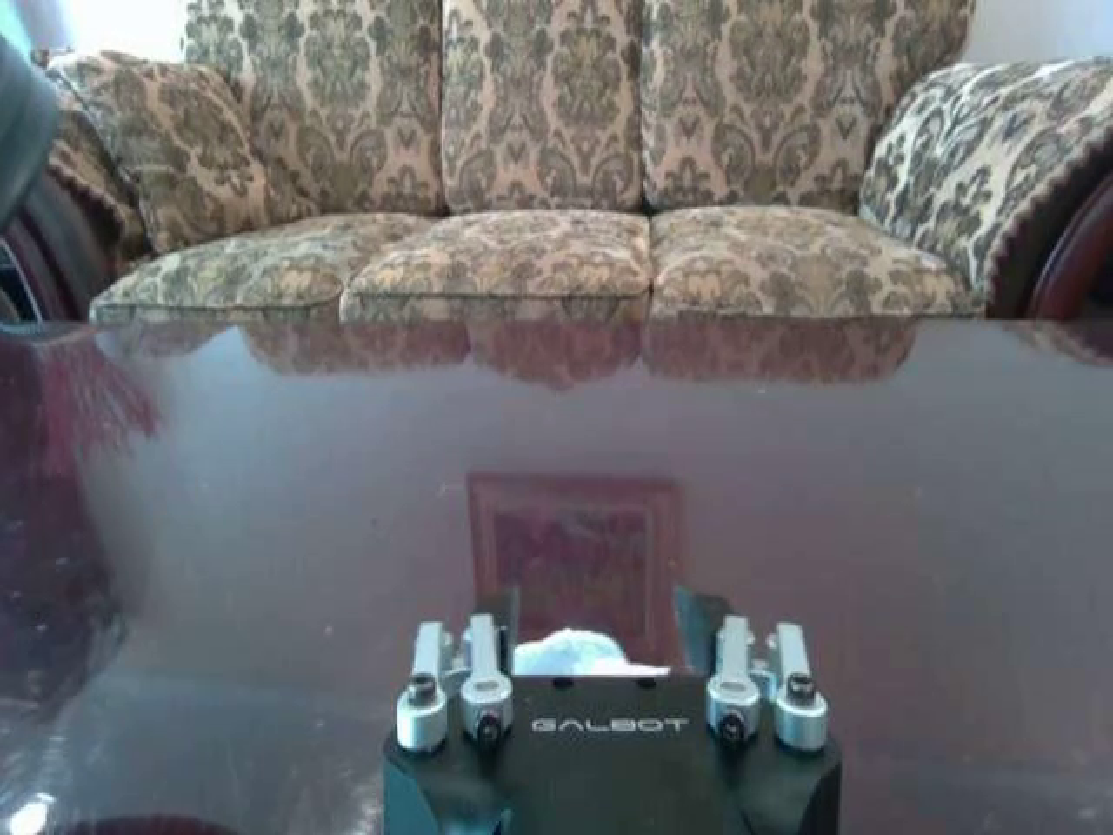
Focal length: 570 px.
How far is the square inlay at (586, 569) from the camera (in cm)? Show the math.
Physical span ≈ 11.3 cm
Edge pixels: (473, 566), (682, 572)
Span in pixels = √((682 − 473)² + (572 − 566)²) = 209 px
Depth = focal length × physical span ÷ span in pixels = 570 × 11.3 ÷ 209 = 30.8 cm
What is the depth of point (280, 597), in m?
0.298
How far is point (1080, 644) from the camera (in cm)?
25.1
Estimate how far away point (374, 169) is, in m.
1.517
